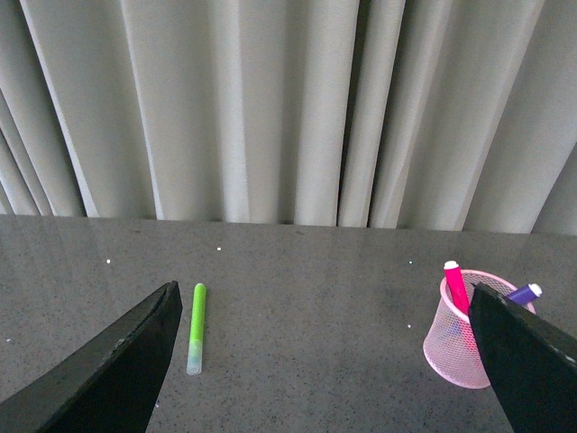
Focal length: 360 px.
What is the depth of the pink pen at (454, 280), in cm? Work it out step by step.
Real size ≈ 5.4 cm
Endpoints: (449, 261), (464, 313)
Size in the image = sqrt((464 - 449)^2 + (313 - 261)^2) = 54 px
Distance from the camera = focal length * real size / size in the image = 360 * 5.4 / 54 = 36.0 cm
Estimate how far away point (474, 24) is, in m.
0.511
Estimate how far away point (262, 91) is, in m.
0.539
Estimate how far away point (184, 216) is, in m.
0.673
